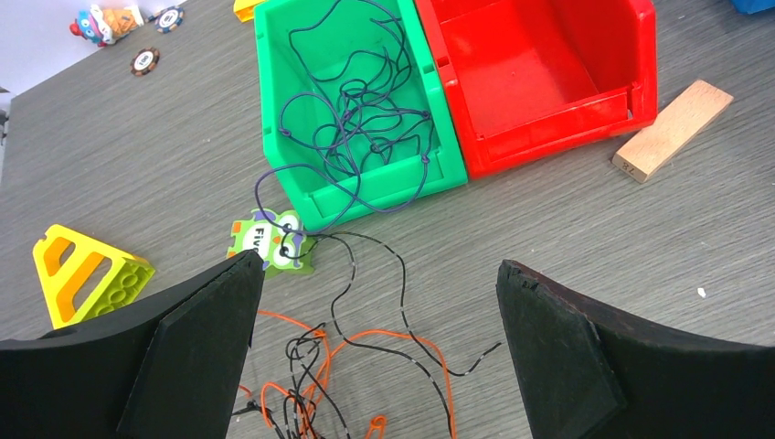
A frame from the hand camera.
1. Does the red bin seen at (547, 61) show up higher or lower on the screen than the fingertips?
higher
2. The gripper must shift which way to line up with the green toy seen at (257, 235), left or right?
left
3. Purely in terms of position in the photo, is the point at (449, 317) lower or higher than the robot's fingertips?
lower
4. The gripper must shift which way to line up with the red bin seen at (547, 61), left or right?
right
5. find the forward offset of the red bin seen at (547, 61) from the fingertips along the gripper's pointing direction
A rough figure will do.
21 cm
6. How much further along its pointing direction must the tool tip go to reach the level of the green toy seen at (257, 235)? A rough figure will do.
11 cm
